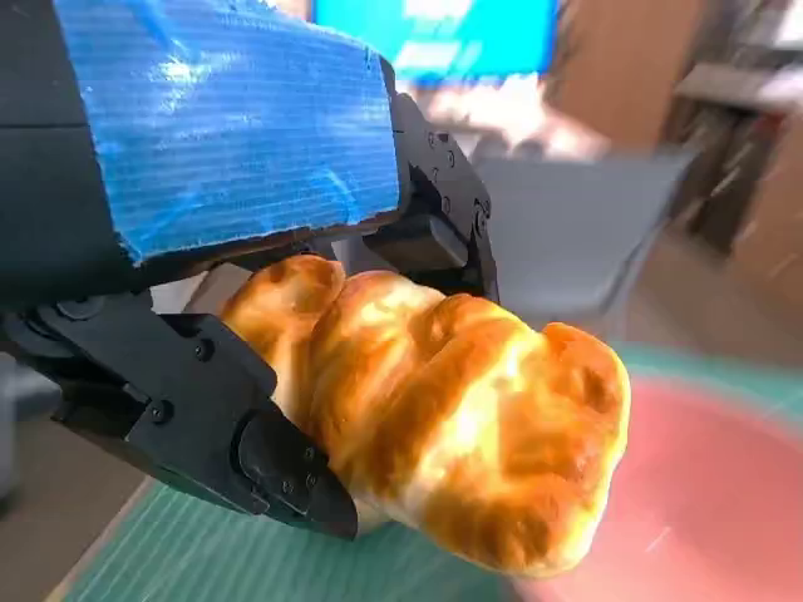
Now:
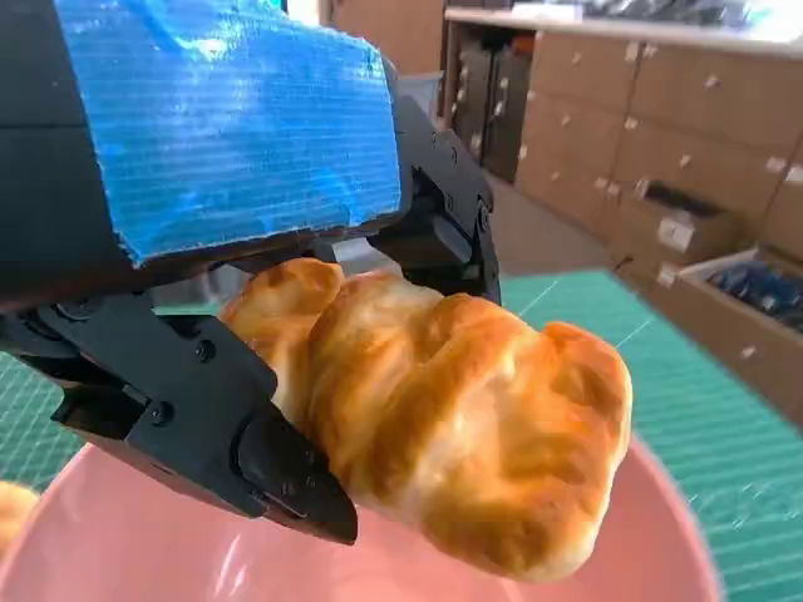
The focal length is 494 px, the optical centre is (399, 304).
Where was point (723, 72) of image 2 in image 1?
out of view
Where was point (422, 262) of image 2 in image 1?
on the gripper
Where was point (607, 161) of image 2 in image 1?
out of view
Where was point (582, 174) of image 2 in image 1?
out of view
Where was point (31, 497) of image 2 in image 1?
hidden
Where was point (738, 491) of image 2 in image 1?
out of view
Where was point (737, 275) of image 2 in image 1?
out of view
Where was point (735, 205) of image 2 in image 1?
out of view
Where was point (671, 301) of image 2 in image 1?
out of view
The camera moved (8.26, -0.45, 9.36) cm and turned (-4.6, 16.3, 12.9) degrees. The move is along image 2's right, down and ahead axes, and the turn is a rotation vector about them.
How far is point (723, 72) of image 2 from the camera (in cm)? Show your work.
Same point in image 1: out of view, so can't triangulate
Estimated depth ≈ 154.7 cm
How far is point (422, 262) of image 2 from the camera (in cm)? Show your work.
Same point in image 1: it moves with the camera, so can't triangulate
Estimated depth ≈ 15.0 cm
